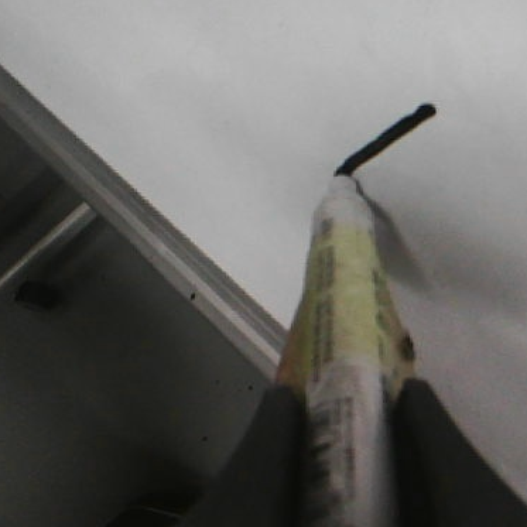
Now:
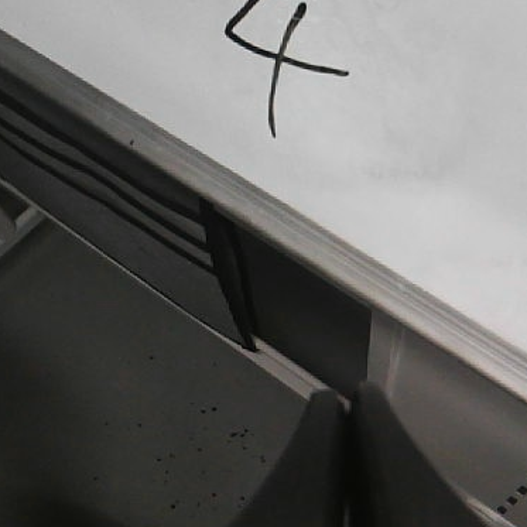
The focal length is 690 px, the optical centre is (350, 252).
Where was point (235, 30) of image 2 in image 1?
[357, 171]
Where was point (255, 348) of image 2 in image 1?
hidden
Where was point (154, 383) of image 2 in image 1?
hidden
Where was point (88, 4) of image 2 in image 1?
[129, 77]
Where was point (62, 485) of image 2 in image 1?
[172, 442]
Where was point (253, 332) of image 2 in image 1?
hidden
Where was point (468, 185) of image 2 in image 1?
out of view
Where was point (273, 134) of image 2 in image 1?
hidden
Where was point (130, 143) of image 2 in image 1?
[192, 296]
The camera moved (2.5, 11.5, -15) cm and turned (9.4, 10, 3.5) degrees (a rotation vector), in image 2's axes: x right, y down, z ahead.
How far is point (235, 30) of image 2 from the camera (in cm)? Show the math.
Match in image 1: (357, 171)
Lens distortion: small
Without the rotation = (357, 171) rotated by (-9.4, -10, -3.5) degrees = (234, 288)
Parallax in y = 288 − 30 = 258 px
Pixels from centre = 288 − 252 = 36 px
Depth = (focal length × move down − pixels from centre × move ahead) / parallax = (690 × 11.5 − 36 × (-15)) / 258 = (7935 − (-540)) / 258 = 8475 / 258 = 32.8 cm
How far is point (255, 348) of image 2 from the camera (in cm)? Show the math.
Match in image 1: hidden, so can't triangulate
Depth by eye ≈ 71.5 cm
